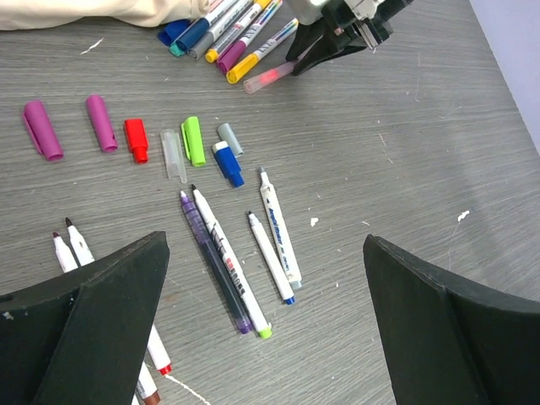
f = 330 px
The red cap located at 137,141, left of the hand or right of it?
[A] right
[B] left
[B]
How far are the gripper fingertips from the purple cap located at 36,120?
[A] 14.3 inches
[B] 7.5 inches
[B]
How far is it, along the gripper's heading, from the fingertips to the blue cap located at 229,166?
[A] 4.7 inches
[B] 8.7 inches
[A]
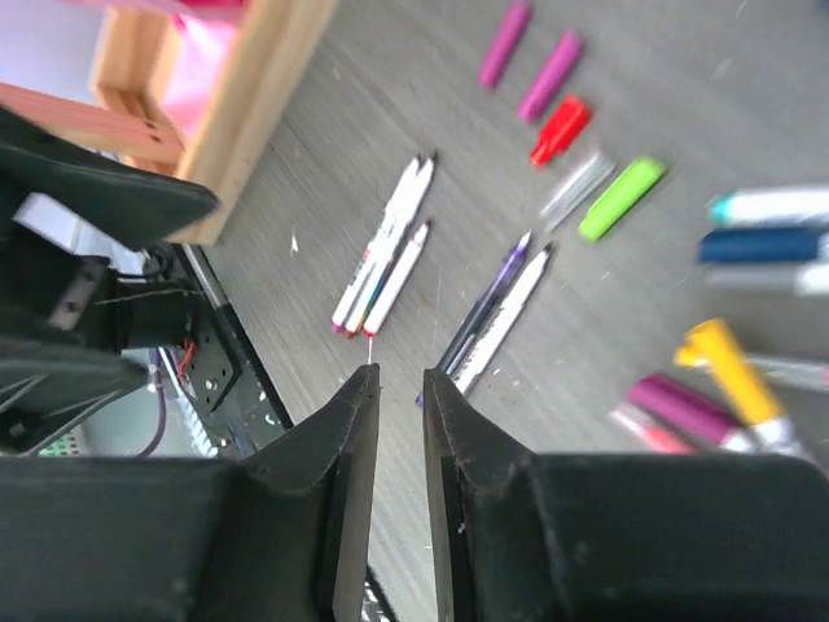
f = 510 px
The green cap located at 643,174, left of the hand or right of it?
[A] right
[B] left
[A]
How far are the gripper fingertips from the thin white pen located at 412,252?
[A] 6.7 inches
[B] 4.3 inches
[A]
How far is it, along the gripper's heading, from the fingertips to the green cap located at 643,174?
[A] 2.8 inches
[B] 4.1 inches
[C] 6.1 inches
[B]
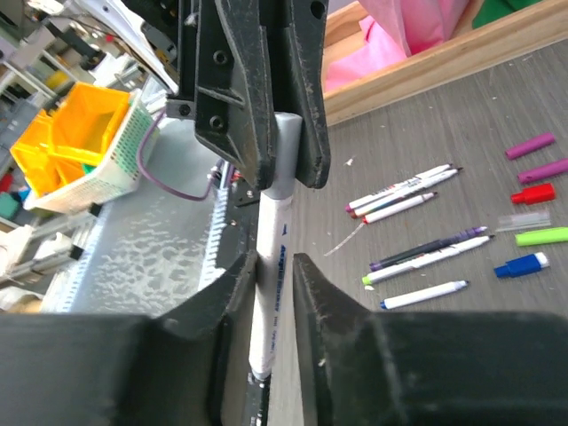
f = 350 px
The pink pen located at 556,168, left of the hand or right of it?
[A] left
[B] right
[B]
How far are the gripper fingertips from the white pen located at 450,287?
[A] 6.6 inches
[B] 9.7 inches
[B]
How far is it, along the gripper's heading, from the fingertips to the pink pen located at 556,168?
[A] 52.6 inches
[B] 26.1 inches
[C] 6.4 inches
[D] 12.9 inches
[C]
